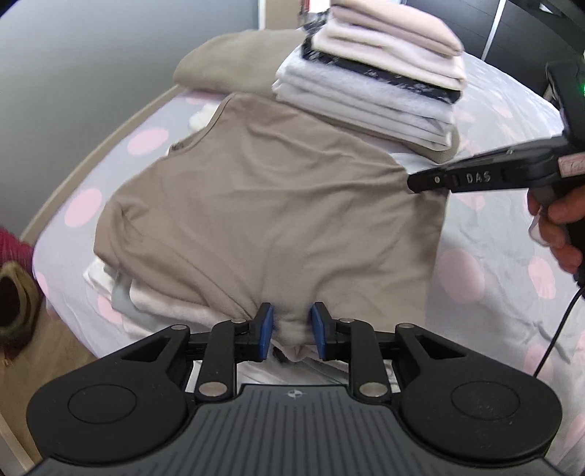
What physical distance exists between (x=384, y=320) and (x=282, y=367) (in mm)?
90

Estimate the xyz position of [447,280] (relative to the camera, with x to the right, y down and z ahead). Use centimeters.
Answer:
(17.0, 4.2, 26.6)

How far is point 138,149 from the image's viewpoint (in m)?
0.364

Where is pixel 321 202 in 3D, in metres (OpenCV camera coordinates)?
(0.021, -0.031, 0.207)

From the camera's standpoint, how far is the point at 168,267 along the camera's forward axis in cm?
16.6

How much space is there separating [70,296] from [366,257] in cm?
32.4

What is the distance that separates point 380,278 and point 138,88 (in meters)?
1.527

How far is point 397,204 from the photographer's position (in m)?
0.220

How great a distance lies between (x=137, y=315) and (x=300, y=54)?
37.3 centimetres

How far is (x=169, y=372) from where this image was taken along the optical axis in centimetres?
6.5

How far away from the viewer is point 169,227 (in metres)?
0.188

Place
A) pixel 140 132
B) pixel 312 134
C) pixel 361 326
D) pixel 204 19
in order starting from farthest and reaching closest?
1. pixel 204 19
2. pixel 140 132
3. pixel 312 134
4. pixel 361 326

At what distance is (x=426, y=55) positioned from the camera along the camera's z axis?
242mm

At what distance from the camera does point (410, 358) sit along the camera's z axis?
73mm

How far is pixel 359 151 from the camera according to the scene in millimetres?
241

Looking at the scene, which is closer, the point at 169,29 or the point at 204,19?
the point at 169,29

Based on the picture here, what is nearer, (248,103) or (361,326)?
(361,326)

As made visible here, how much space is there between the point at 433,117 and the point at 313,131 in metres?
0.185

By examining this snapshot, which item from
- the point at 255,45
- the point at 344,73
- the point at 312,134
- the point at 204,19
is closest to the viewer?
the point at 312,134

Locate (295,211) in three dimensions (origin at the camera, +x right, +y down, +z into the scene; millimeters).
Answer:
(1, -23, 199)

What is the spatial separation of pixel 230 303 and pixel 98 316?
0.191m

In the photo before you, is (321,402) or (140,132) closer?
(321,402)

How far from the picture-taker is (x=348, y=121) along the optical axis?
0.363m
